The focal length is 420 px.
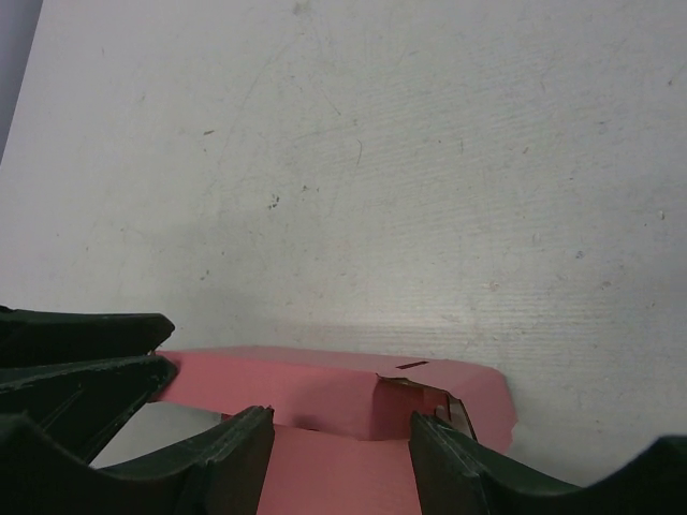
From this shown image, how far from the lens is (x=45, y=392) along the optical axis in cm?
16.9

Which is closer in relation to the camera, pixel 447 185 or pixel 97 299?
pixel 447 185

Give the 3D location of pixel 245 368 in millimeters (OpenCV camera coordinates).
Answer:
(-39, 46, 171)

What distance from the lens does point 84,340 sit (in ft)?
0.66

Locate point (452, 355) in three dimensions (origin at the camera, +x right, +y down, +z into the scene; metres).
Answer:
(0.057, 0.051, 0.215)

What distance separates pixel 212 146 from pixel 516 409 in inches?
11.08

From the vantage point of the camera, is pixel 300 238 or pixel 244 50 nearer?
pixel 300 238

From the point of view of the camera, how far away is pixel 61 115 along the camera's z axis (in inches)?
18.58

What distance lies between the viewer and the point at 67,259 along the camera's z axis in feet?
1.34

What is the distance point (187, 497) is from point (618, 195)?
0.21 m

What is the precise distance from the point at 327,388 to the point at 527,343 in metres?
0.11

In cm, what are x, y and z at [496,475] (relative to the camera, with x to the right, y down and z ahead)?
(2.7, 3.9, 7.4)

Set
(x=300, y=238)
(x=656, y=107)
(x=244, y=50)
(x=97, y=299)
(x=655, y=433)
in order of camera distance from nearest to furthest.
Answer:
(x=655, y=433), (x=656, y=107), (x=300, y=238), (x=244, y=50), (x=97, y=299)

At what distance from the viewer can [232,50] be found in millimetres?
347

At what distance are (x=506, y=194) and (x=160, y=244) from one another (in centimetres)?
26.5

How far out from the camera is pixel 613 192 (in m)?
0.19

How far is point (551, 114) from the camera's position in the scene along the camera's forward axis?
0.21 m

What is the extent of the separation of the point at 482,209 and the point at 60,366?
210 millimetres

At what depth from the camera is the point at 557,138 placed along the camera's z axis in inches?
8.30

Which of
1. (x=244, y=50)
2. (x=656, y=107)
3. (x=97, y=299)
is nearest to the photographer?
(x=656, y=107)

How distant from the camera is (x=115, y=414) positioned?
185 mm

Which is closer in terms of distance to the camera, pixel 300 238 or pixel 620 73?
pixel 620 73

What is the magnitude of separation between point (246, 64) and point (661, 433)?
34.7cm
